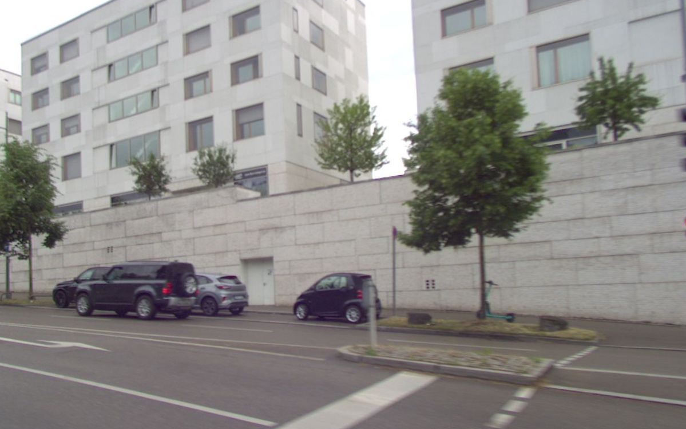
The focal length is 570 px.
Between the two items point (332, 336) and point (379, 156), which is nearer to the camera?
point (332, 336)

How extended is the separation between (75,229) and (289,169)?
13986 mm

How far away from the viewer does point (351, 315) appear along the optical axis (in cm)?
1795

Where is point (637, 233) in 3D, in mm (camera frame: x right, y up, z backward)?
(9650, -688, -20848)

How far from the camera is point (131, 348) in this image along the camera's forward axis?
1014cm

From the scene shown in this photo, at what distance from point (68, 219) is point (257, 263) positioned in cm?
2219

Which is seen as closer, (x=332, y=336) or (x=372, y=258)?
(x=332, y=336)

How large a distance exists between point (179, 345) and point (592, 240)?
15757 millimetres

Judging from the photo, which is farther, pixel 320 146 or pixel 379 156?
pixel 320 146

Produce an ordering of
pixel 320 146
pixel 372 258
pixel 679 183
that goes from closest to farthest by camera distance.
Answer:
1. pixel 679 183
2. pixel 372 258
3. pixel 320 146

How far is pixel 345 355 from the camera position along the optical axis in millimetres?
9685

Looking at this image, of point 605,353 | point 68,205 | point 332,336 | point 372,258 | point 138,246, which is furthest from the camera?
point 68,205

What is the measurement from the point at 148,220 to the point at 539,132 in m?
21.6

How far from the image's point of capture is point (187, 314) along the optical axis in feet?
56.8

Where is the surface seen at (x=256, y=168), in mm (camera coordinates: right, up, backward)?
(-5240, 2677, -33987)

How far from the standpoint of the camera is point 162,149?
37.7 metres

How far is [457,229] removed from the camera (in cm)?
1644

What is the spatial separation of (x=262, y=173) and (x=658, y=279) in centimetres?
2051

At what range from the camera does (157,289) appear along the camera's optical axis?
1714cm

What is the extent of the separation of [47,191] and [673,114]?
27.3 metres

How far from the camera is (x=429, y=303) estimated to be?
23596 millimetres

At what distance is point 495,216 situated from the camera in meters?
15.8

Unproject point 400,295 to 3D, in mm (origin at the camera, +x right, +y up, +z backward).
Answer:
(2305, -3295, -24169)
